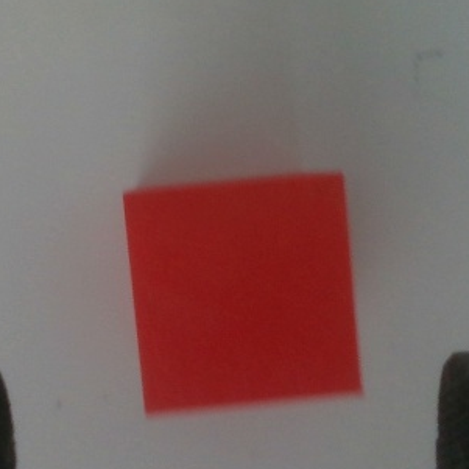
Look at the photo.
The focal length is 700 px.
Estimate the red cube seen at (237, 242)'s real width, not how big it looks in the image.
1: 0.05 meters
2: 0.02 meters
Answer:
1: 0.05 meters
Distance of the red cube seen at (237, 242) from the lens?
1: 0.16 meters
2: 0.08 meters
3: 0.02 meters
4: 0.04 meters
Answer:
1: 0.16 meters
